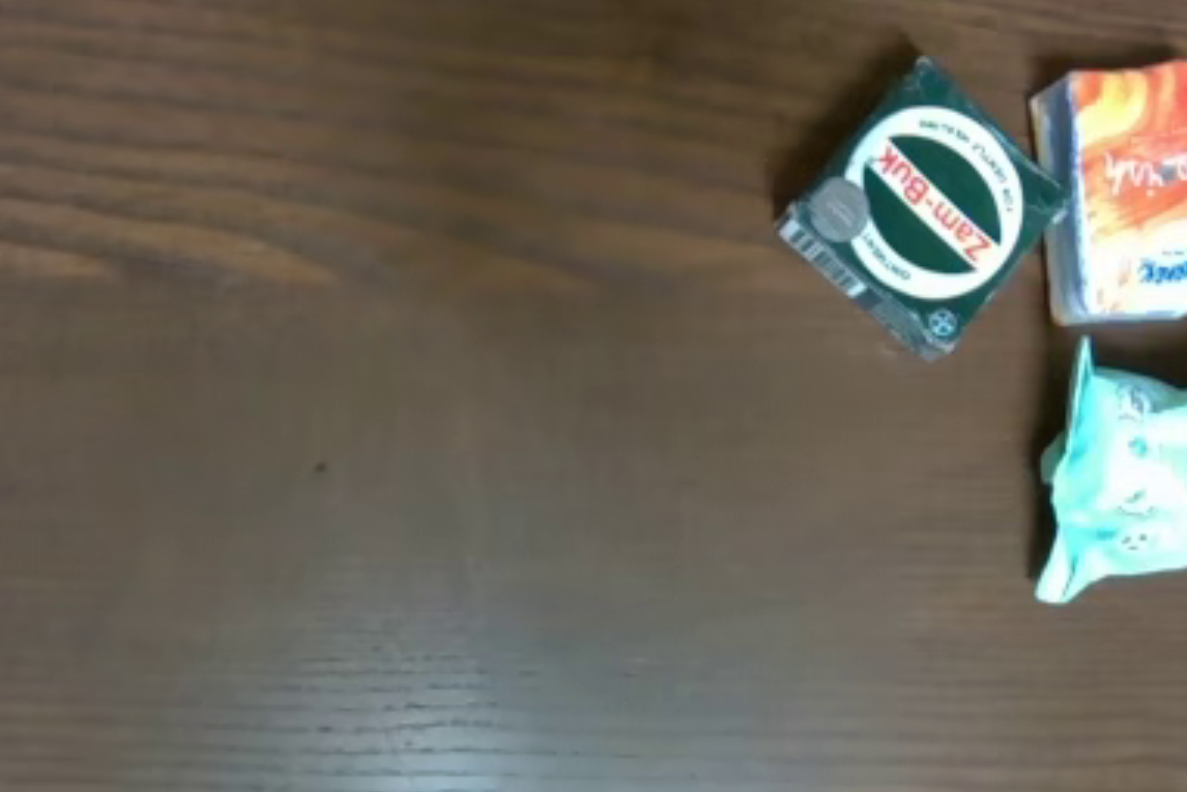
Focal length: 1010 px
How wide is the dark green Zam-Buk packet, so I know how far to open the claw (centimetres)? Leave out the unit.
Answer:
6.2
